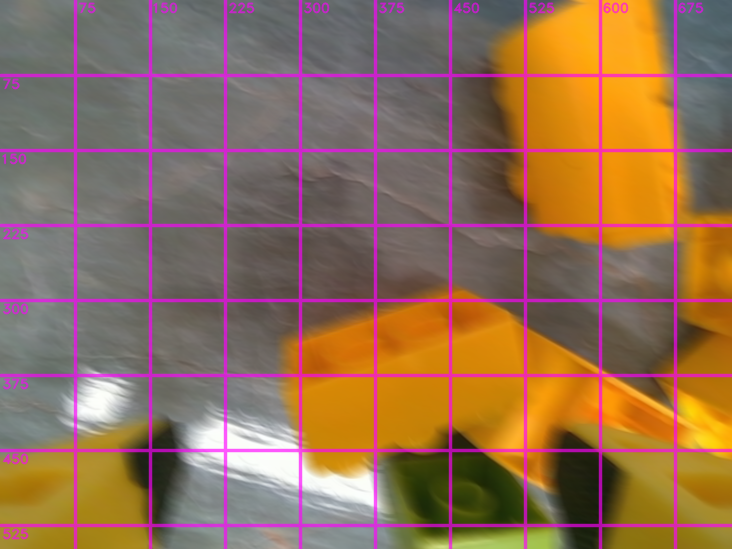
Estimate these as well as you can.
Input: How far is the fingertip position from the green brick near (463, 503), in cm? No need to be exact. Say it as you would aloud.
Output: four centimetres
